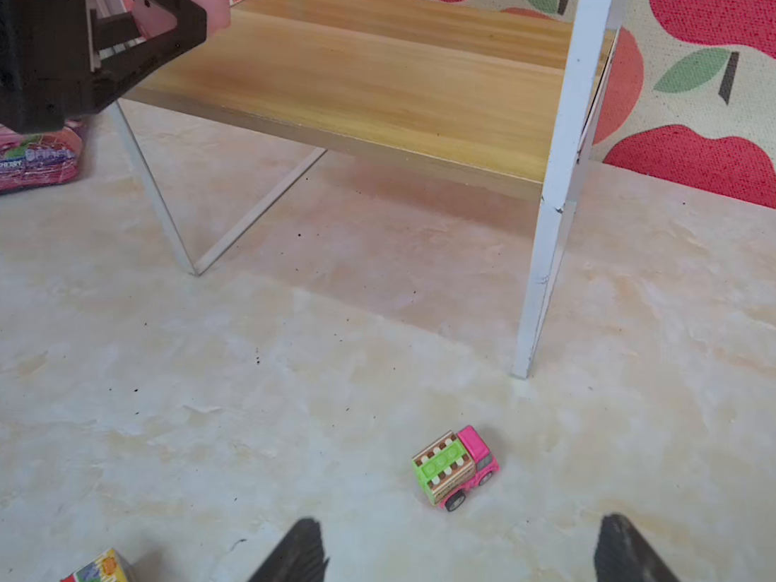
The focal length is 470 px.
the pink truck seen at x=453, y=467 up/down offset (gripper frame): down by 12 cm
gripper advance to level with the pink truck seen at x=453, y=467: 13 cm
